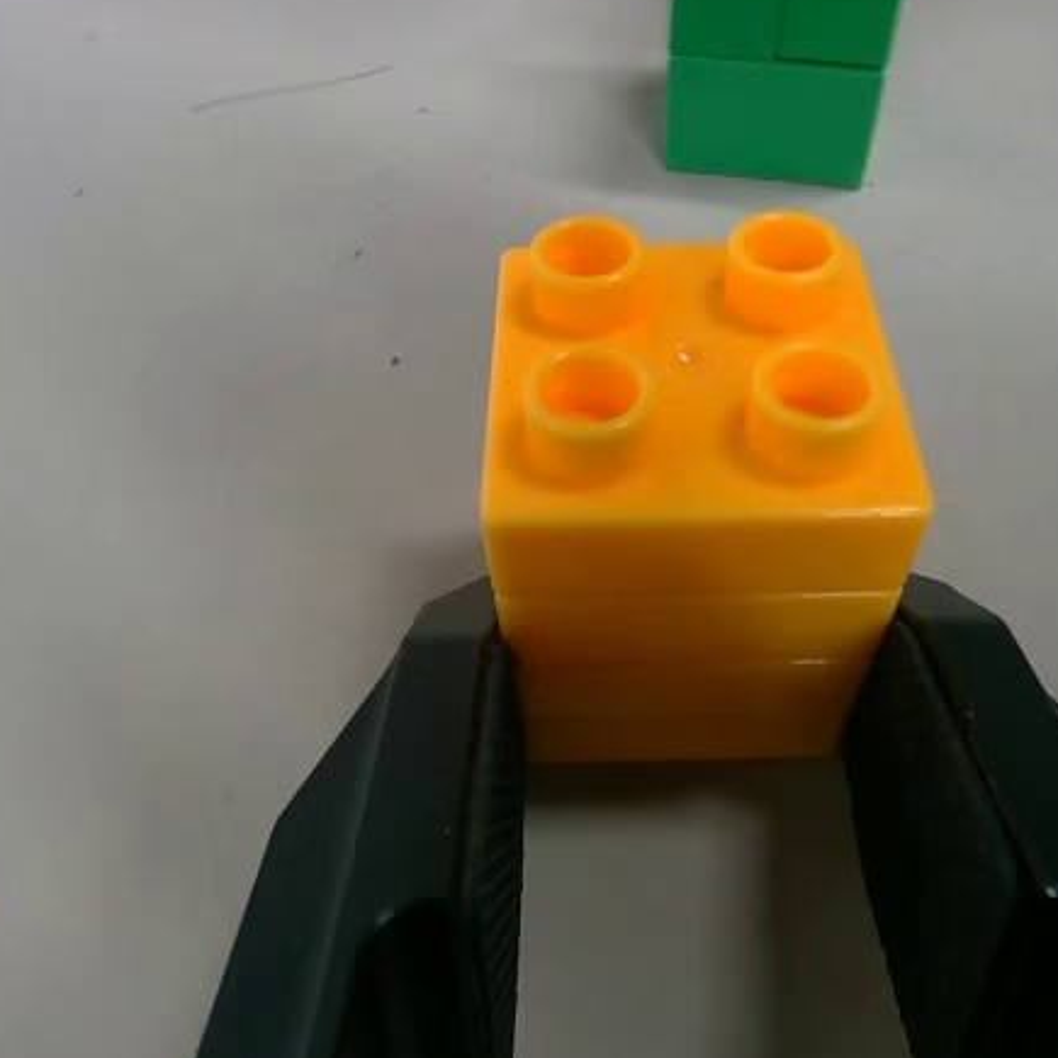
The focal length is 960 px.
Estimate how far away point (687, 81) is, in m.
0.142
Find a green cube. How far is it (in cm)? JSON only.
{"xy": [760, 120], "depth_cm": 14.4}
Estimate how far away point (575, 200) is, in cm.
15.3
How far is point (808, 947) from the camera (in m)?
0.081
